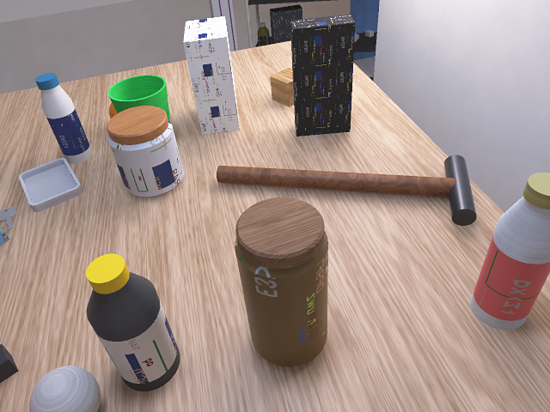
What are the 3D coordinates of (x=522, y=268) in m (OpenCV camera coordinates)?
(0.204, 0.051, 0.379)

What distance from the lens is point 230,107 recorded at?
28.27 inches

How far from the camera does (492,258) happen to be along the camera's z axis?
39.9 cm

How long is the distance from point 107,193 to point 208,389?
353 millimetres

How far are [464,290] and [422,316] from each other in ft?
0.190

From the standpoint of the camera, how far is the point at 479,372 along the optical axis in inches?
15.85

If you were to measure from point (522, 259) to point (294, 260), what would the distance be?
7.65 inches

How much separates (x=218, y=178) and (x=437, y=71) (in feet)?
1.683

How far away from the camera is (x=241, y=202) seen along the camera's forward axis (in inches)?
23.77

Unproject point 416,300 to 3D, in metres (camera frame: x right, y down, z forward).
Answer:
(0.145, 0.097, 0.464)

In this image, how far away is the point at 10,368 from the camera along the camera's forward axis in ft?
1.378

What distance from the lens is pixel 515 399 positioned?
383mm

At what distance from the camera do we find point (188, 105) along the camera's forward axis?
2.726ft

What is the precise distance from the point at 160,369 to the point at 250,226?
0.539 feet

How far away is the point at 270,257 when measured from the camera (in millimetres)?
320

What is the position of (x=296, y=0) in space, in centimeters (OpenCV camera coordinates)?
(10.2, -101.3, 219.3)

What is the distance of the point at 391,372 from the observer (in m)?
0.407
